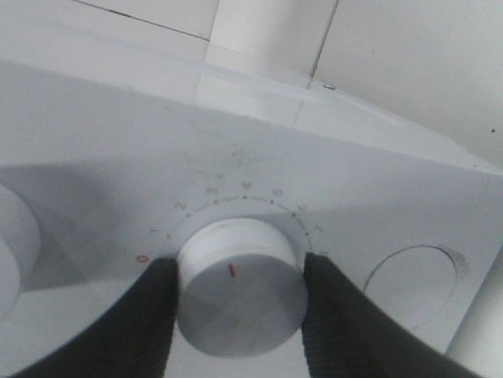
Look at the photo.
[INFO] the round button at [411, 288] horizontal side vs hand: right
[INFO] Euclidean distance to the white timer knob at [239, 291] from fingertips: 1.4 cm
